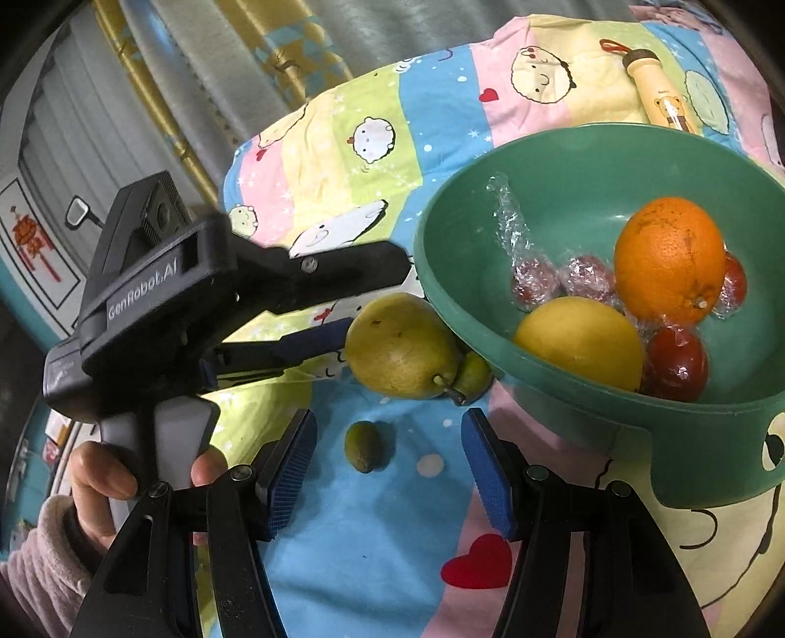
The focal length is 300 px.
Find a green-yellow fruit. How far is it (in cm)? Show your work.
Position in the image: (399, 344)
Endpoints: (365, 307), (436, 395)
Apparent span = sqrt((436 - 365)**2 + (395 - 307)**2) = 113 px
Actual span ~ 5.4 cm
Depth = focal length * actual span / apparent span = 300 * 5.4 / 113 = 14.3 cm
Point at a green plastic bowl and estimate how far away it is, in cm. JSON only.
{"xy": [579, 182], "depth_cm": 15.9}
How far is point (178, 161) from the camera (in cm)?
86.0
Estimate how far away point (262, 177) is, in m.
0.50
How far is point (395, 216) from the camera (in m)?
0.34
